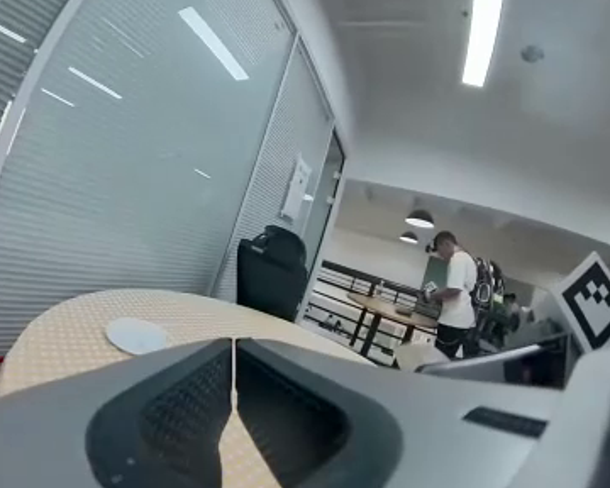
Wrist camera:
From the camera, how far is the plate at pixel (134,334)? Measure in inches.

17.9 in

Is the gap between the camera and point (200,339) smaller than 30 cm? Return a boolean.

false

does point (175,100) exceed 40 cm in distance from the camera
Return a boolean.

true

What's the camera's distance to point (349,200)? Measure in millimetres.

6036 mm

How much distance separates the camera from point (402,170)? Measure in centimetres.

318.0 cm

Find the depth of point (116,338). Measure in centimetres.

40.6 cm

